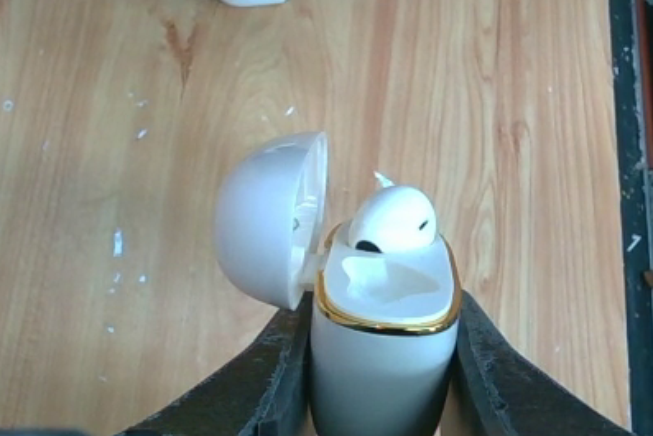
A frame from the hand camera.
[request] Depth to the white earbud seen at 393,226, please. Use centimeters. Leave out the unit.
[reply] 12.4
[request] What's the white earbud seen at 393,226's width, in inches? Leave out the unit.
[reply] 0.6
